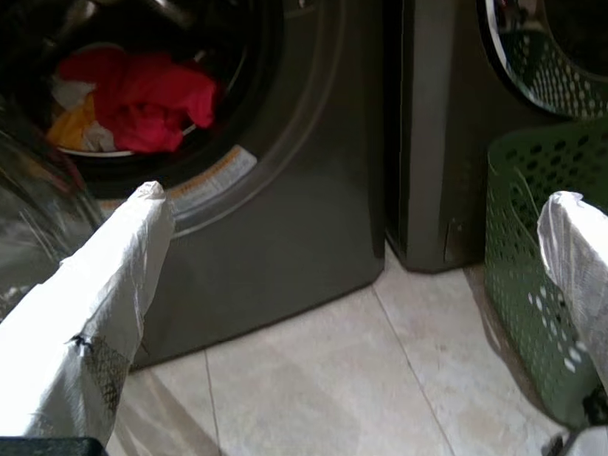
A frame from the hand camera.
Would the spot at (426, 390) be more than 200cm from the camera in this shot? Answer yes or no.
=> no
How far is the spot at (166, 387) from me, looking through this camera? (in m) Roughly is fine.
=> I'd estimate 0.82m.
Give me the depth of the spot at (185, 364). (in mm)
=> Its depth is about 850mm.
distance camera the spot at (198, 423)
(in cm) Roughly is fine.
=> About 77cm.
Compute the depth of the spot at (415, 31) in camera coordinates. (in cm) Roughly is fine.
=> It's 60cm away.
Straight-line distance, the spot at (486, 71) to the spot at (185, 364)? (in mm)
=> ~670mm
